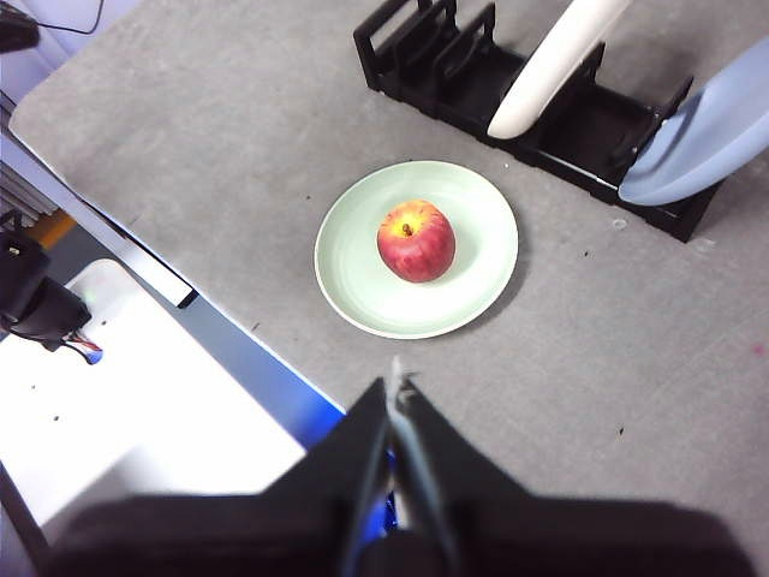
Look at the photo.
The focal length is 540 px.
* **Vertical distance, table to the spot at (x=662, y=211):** 1in
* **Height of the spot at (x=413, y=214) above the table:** 3in
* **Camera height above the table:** 19in
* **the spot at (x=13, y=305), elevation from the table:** 3in
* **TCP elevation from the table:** 14in
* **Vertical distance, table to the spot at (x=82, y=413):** 0in
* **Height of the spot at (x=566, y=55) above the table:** 6in
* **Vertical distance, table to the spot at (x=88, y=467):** 0in
